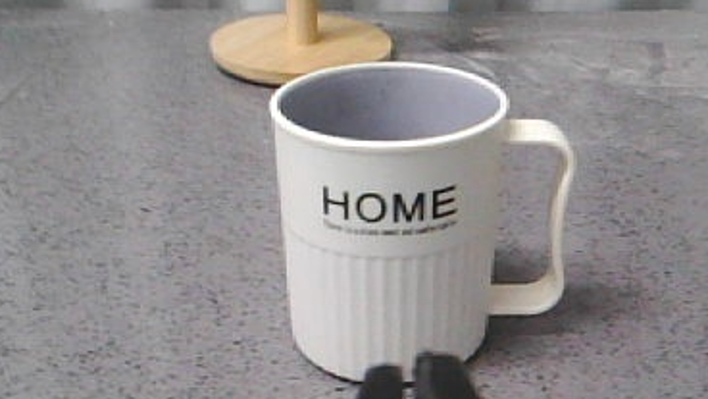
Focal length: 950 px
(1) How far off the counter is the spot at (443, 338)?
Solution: around 1.7 centimetres
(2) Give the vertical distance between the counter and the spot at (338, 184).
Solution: around 8.0 centimetres
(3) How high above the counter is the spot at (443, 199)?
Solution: around 7.4 centimetres
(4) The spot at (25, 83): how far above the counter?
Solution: around 0.0 centimetres
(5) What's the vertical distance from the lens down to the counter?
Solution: around 21.6 centimetres
